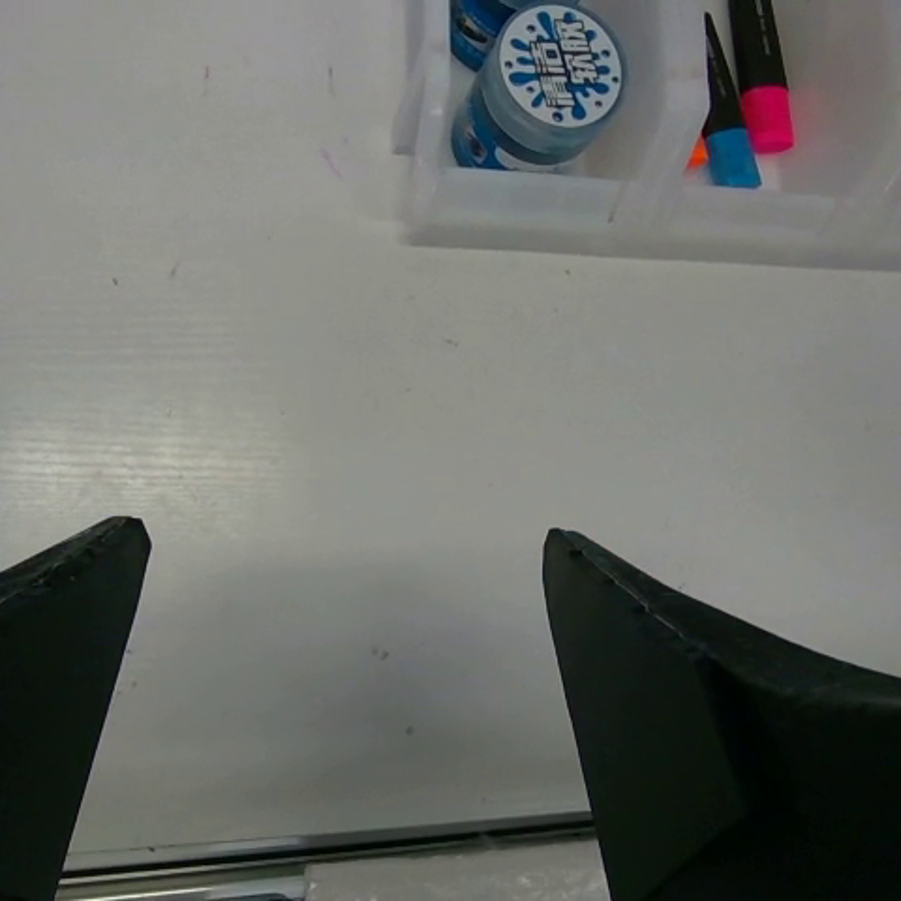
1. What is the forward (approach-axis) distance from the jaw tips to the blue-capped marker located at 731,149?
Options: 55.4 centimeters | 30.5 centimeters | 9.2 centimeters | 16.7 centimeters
30.5 centimeters
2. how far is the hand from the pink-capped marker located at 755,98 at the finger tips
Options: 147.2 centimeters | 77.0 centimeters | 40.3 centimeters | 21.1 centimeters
40.3 centimeters
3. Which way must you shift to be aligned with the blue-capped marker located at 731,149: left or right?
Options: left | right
right
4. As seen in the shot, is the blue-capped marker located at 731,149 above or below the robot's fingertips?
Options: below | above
above
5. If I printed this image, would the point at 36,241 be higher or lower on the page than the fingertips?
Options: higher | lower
higher
